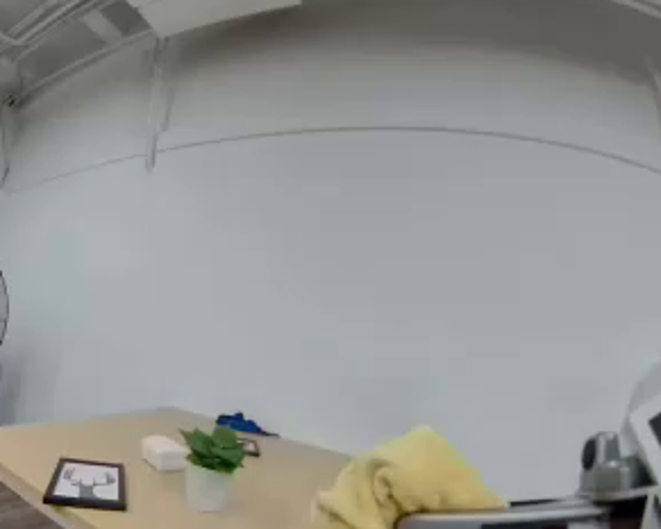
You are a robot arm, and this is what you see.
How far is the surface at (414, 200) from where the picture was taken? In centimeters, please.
146.4

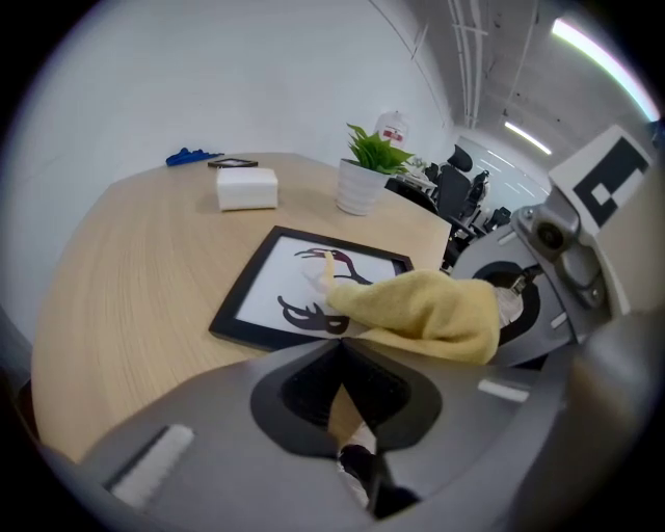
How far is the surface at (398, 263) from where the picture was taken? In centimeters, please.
22.3

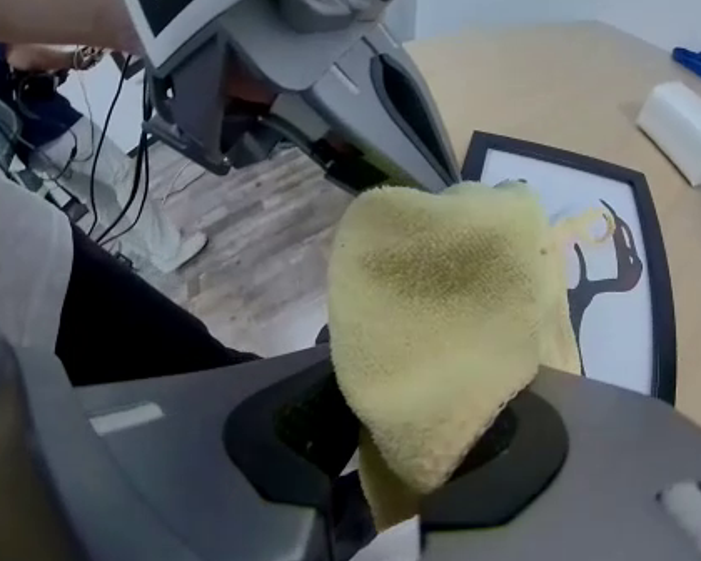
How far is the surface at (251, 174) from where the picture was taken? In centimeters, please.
141.0

